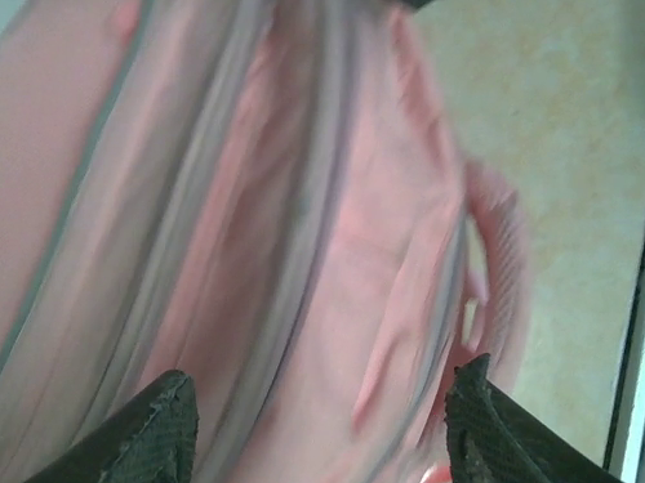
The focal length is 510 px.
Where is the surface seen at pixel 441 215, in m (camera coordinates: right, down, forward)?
(0.043, -0.009, 0.184)

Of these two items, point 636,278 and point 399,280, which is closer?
point 399,280

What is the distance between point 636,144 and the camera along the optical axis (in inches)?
14.78

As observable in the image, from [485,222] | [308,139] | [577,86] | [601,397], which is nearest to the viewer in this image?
[308,139]

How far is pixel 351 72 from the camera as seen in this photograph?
6.40 inches

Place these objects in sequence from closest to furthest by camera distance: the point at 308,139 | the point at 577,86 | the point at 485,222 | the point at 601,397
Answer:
the point at 308,139, the point at 485,222, the point at 601,397, the point at 577,86

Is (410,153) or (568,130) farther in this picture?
(568,130)

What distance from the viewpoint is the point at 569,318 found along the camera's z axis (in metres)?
0.326

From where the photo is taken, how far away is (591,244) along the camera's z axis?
345 mm

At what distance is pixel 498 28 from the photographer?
39.5 cm

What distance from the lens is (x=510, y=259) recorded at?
205 millimetres

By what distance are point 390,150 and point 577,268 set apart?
8.84 inches

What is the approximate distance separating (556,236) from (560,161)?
58mm

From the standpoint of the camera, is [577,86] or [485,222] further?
[577,86]

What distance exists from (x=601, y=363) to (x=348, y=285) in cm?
23.8

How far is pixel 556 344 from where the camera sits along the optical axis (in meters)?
0.319

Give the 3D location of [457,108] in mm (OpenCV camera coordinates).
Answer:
(97, -96, 365)

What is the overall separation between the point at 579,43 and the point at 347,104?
0.331 m

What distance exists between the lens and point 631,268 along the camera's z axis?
1.126 ft

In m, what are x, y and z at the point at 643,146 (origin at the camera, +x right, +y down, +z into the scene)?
(0.236, -0.071, 0.376)

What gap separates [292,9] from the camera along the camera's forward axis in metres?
0.169

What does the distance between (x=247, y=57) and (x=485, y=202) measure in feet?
0.366

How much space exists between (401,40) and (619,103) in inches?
11.01
